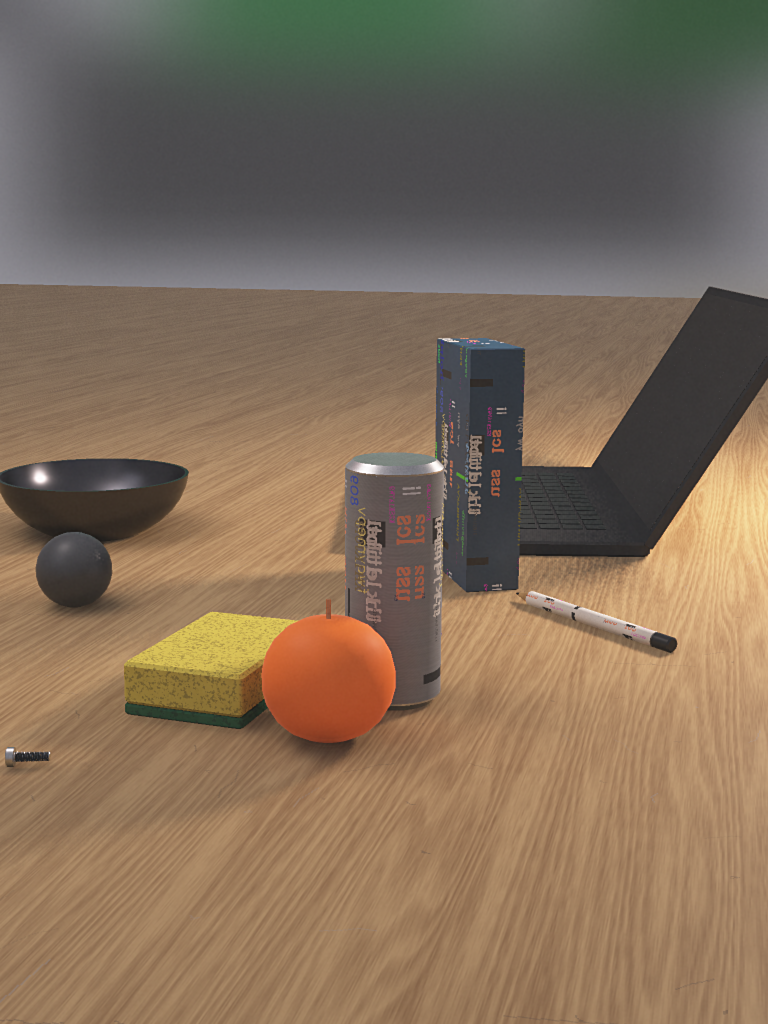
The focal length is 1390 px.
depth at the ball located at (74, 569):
91.9 centimeters
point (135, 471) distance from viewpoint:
123.4 centimeters
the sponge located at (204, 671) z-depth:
72.1 centimeters
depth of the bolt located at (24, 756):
66.7 centimeters
